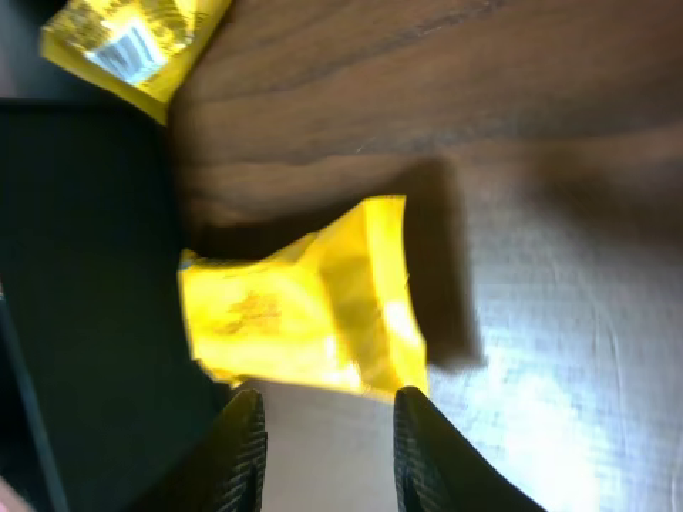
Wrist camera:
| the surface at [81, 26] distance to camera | 15.9 centimeters |
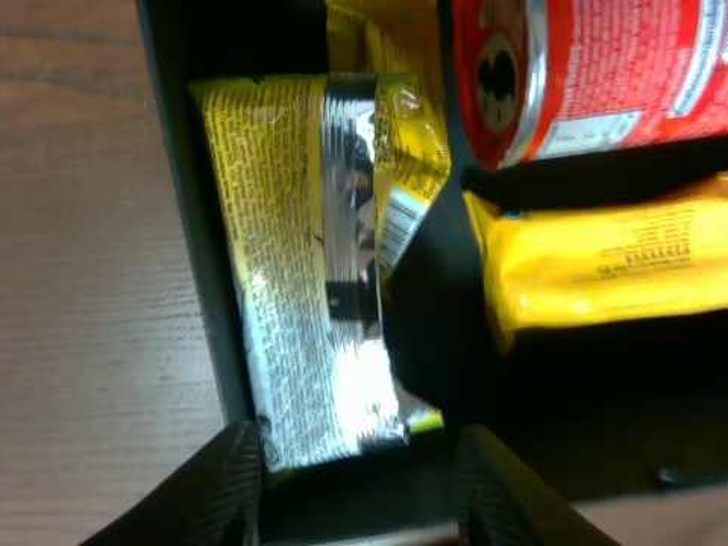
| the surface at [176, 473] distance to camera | 7.0 centimeters |
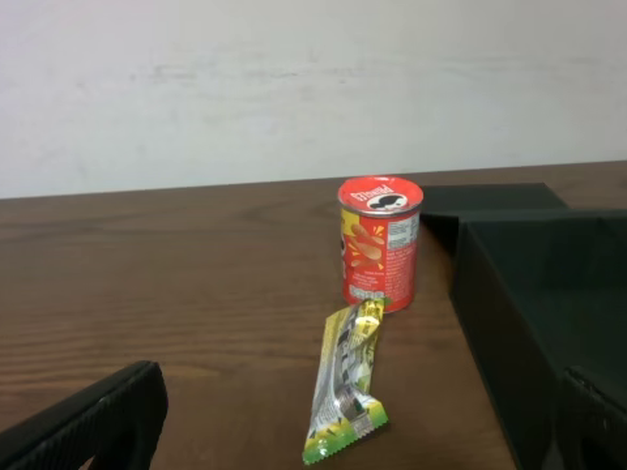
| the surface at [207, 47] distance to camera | 55.8 centimeters |
